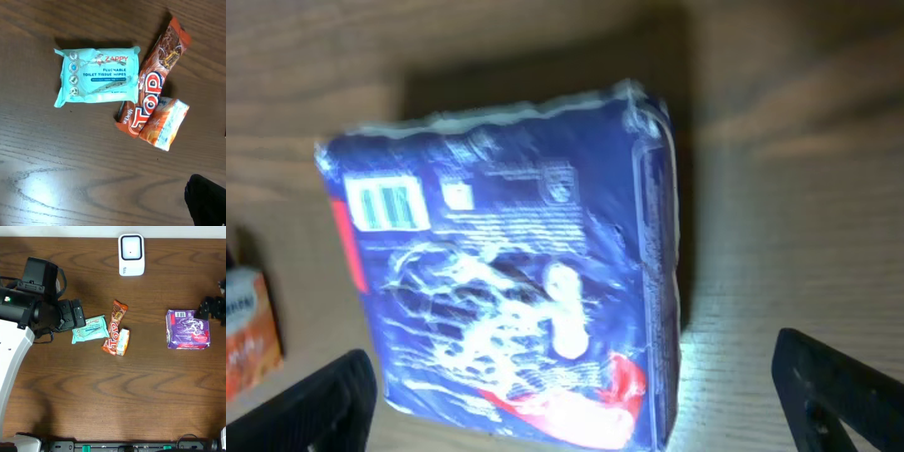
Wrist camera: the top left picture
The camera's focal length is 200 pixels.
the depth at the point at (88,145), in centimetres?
31.9 centimetres
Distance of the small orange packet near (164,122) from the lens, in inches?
11.7 inches
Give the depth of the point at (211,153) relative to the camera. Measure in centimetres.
39.9 centimetres
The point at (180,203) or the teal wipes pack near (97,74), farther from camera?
the point at (180,203)
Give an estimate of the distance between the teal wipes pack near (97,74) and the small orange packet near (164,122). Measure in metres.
0.116 metres
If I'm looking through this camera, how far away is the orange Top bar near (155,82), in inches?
12.1 inches
